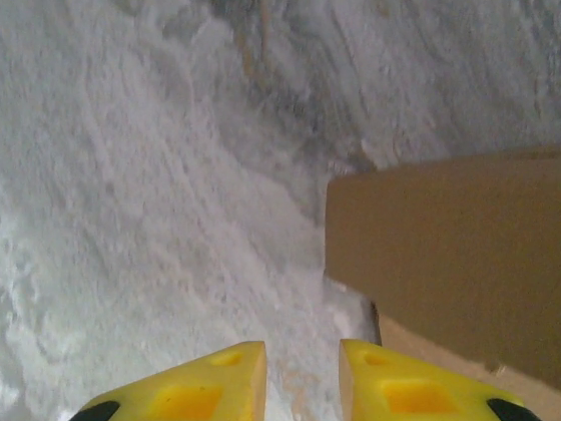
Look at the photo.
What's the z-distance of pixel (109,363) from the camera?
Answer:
Roughly 17.0cm
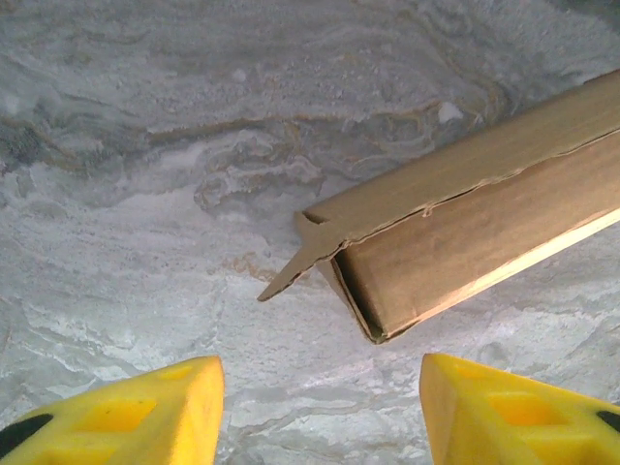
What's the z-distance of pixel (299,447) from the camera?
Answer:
Roughly 31.7cm
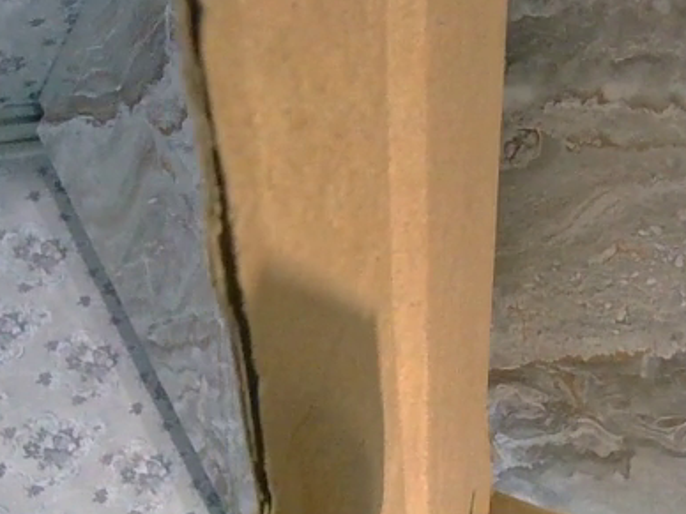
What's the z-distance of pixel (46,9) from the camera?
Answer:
Roughly 58.2cm
